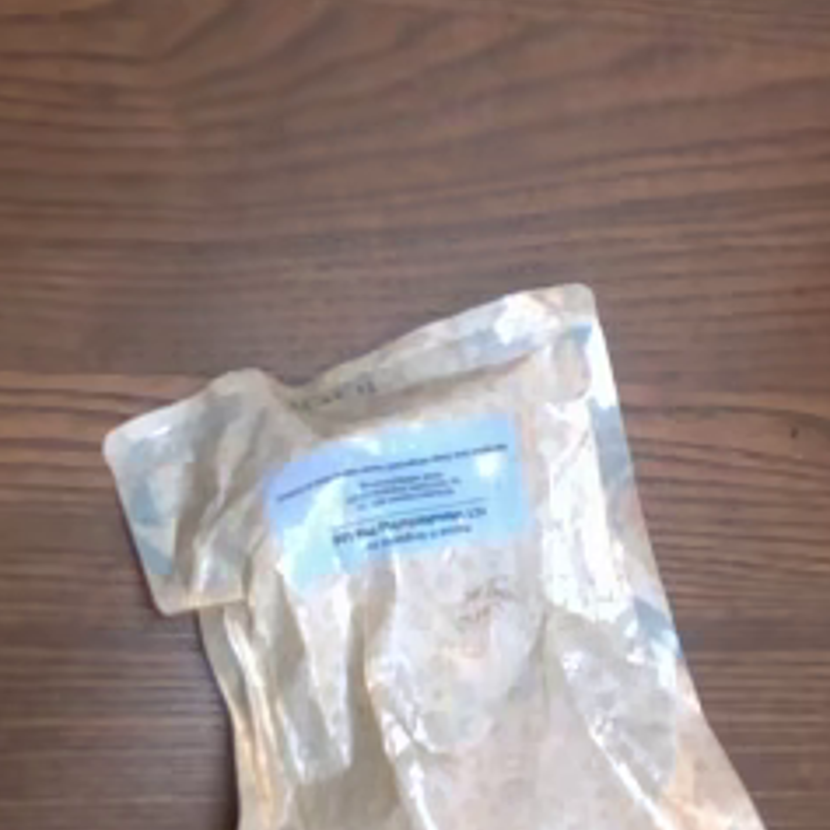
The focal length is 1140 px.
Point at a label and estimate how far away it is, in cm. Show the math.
Location: (407, 492)
Edges: (270, 524), (519, 466)
Apparent span = √((519 - 270)² + (524 - 466)²) = 256 px
Real span ≈ 7.3 cm
Distance from the camera = focal length · real span / apparent span = 1140 · 7.3 / 256 = 32.5 cm
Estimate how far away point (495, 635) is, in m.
0.32
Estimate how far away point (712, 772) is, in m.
0.32
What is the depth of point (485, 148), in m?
0.36
